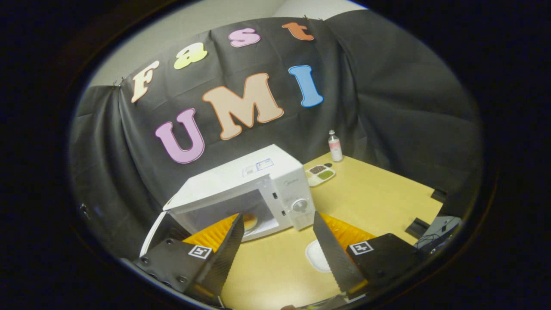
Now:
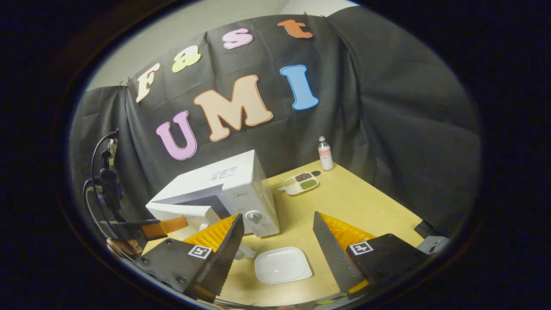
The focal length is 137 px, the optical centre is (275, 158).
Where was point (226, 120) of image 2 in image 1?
[238, 117]
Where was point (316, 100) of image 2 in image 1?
[321, 98]
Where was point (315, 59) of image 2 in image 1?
[317, 60]
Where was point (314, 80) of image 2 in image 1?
[318, 79]
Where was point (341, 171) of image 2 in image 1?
[351, 161]
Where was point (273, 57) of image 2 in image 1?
[281, 57]
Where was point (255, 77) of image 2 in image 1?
[265, 75]
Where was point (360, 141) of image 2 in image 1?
[360, 134]
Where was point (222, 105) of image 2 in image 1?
[234, 101]
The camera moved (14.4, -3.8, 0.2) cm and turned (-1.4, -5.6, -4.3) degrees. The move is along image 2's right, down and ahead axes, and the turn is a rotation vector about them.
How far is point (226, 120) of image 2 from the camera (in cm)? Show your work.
In image 1: (238, 117)
Lens distortion: too large to triangulate
Depth ≈ 64.7 cm
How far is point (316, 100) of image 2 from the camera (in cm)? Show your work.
In image 1: (321, 98)
Lens distortion: too large to triangulate
Depth ≈ 66.8 cm
